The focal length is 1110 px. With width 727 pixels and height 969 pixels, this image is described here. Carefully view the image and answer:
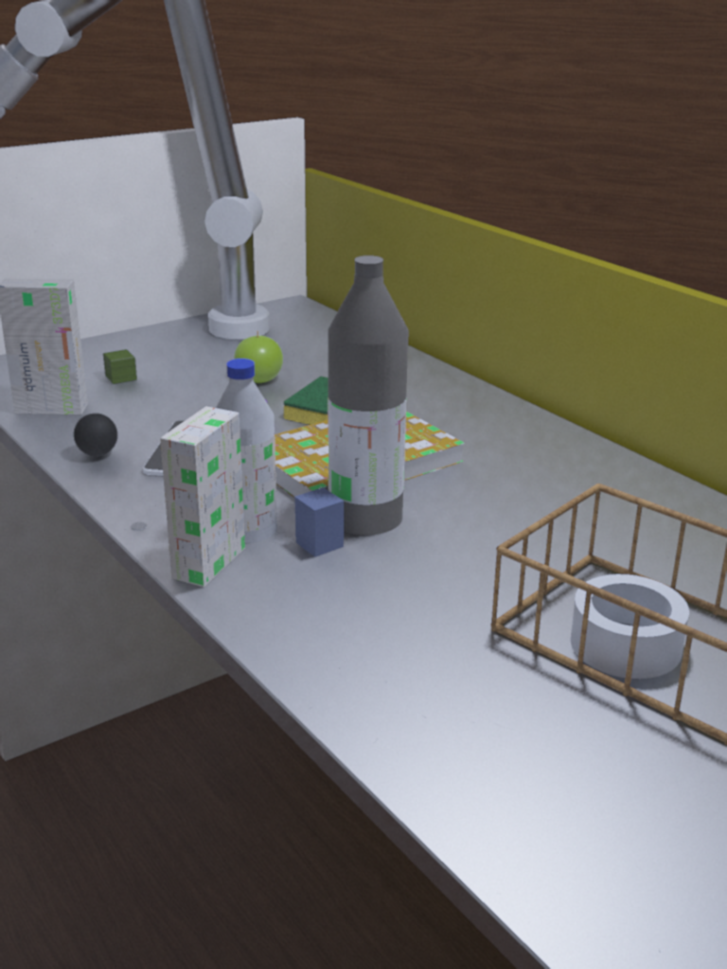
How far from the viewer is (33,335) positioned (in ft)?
4.97

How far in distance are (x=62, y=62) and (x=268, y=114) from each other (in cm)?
102.8

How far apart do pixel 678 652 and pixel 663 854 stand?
0.25m

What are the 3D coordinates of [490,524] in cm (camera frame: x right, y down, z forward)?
(15.0, 4.7, 130.0)

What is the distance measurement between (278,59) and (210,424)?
12.424 feet

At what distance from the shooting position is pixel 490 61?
4210 millimetres

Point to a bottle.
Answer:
(367,403)

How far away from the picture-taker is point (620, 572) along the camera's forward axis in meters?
1.20

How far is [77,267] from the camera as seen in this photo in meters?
1.80

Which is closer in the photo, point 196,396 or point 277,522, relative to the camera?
point 277,522

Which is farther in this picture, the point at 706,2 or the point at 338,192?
the point at 706,2

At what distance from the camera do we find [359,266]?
3.818 feet

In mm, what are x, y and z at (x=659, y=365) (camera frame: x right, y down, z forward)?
(380, -153, 1422)

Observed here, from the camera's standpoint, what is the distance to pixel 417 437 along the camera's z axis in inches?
57.07

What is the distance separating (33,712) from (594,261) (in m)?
1.33

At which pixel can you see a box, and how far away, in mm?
[203,494], 1133 mm

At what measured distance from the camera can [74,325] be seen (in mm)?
1524

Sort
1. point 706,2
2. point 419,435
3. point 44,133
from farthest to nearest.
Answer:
point 44,133
point 706,2
point 419,435

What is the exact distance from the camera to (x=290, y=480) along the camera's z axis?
135.5 cm
